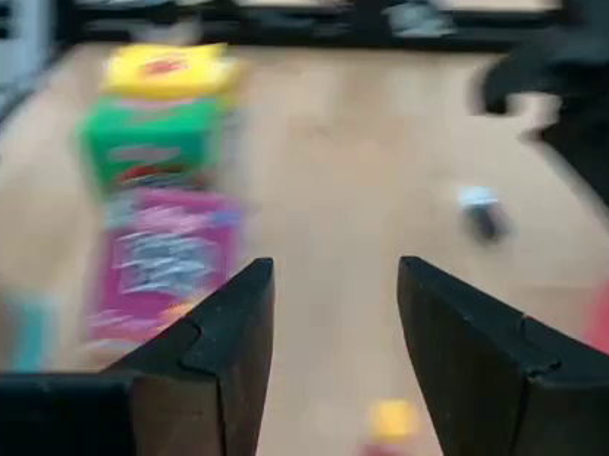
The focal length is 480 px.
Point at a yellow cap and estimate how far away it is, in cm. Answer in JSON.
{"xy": [392, 412], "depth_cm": 20.5}
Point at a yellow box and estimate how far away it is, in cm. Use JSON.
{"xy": [157, 72], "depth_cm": 29.0}
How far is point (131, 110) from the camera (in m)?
0.28
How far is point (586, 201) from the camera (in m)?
0.37
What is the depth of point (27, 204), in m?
0.39
